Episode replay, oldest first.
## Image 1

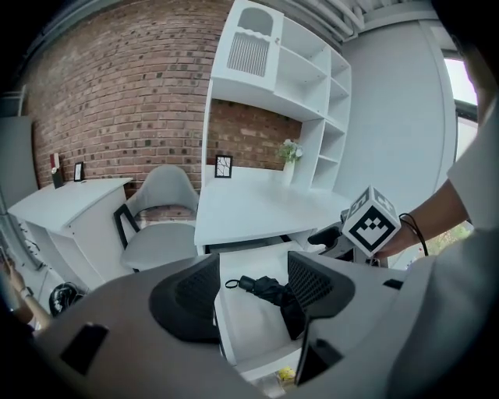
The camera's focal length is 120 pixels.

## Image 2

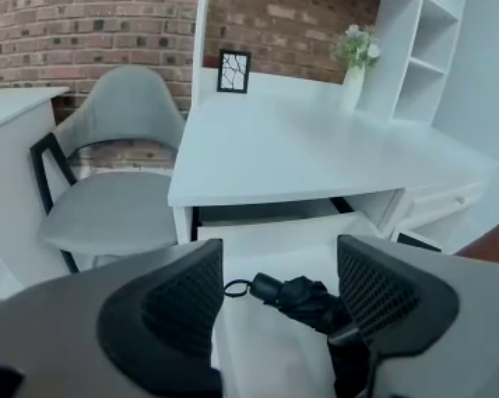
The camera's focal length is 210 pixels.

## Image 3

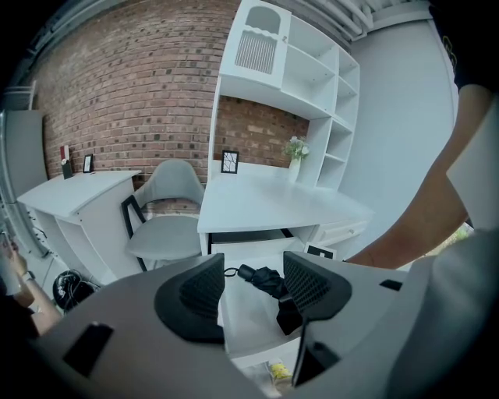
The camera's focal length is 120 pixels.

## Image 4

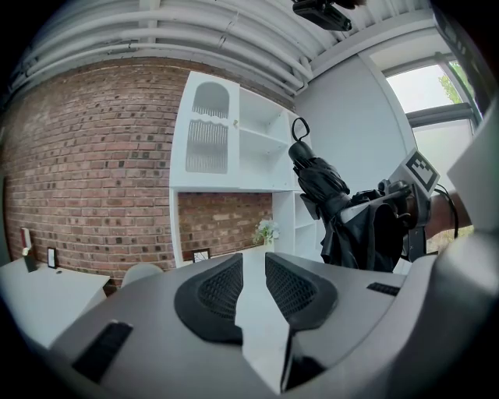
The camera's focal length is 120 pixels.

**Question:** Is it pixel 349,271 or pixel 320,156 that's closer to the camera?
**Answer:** Pixel 349,271.

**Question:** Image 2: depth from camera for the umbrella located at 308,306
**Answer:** 311mm.

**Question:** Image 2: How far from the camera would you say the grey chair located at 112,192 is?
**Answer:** 661mm.

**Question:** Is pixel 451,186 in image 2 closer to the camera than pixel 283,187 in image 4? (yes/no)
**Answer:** Yes.

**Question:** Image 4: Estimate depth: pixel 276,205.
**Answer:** 896mm.

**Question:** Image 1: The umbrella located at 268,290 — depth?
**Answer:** 282mm.

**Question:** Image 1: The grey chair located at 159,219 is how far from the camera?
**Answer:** 798mm.

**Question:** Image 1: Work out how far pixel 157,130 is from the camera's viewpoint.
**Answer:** 574mm.

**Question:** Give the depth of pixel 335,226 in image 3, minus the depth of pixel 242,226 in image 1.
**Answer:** 115mm.

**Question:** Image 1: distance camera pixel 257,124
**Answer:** 775mm.

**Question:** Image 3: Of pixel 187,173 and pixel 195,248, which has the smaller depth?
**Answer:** Pixel 195,248.

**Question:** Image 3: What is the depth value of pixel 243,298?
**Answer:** 274mm.

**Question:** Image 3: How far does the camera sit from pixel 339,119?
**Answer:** 589mm.

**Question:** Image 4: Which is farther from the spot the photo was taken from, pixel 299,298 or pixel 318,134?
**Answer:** Pixel 318,134.

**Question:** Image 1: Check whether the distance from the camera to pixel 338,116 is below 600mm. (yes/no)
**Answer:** No.

